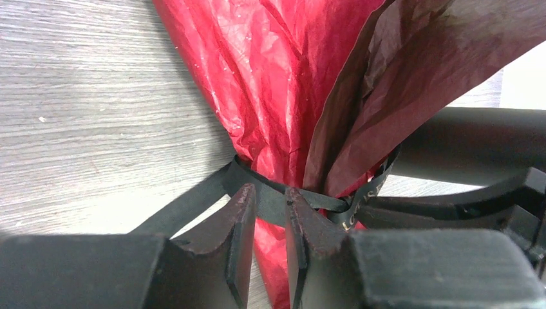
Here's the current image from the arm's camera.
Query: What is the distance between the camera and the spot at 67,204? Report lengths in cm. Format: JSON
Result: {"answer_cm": 20.1}
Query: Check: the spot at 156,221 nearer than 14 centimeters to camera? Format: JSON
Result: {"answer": false}
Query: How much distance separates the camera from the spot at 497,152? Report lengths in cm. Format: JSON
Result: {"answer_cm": 26.3}
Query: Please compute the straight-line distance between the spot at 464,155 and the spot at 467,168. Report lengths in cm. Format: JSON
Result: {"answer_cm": 1.5}
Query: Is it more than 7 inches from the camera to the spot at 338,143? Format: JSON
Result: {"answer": true}
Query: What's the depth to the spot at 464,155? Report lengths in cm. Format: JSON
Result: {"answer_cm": 28.5}
